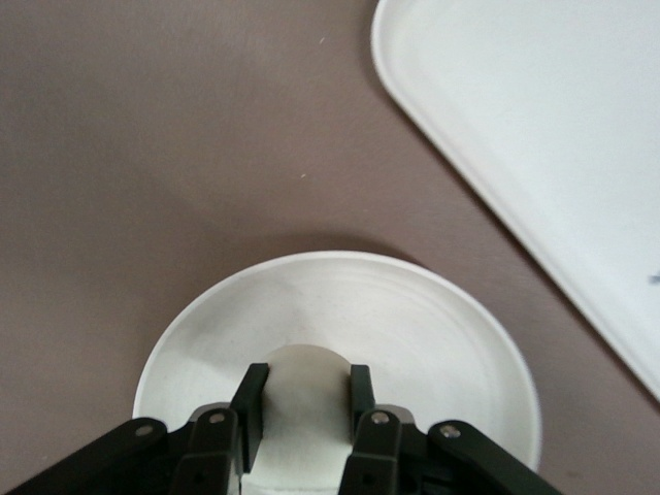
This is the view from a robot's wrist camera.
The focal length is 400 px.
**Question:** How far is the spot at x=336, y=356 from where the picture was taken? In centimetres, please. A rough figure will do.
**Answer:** 16 cm

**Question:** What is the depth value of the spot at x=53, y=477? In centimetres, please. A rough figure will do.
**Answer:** 9 cm

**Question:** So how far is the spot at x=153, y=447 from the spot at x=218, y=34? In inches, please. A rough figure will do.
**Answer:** 7 in

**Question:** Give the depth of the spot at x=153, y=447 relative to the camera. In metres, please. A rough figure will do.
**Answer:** 0.10 m

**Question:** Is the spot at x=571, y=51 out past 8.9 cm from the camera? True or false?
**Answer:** true

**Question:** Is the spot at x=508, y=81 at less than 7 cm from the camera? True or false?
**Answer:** false

